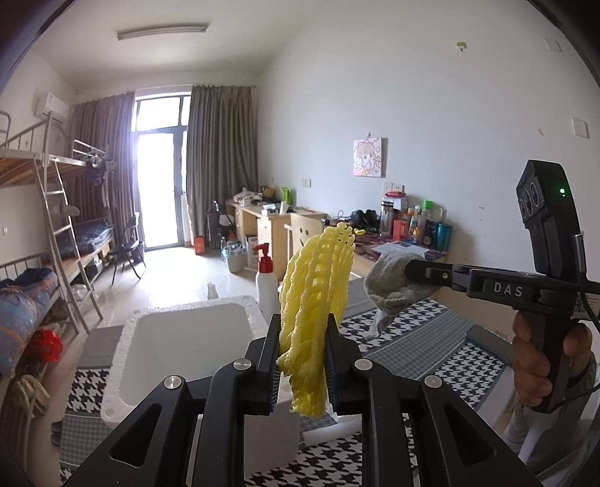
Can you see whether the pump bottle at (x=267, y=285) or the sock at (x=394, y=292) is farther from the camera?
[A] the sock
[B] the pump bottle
B
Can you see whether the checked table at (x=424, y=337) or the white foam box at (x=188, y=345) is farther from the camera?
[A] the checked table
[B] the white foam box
A
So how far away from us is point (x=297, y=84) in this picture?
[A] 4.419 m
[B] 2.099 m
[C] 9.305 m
B
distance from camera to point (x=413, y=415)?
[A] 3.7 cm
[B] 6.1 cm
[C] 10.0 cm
B
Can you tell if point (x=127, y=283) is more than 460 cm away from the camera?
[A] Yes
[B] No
B
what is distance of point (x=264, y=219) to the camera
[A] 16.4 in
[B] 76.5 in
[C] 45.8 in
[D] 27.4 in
B
